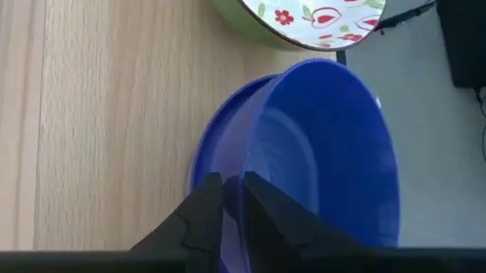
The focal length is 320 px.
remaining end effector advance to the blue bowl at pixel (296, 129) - 2.7 inches
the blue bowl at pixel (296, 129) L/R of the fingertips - Right
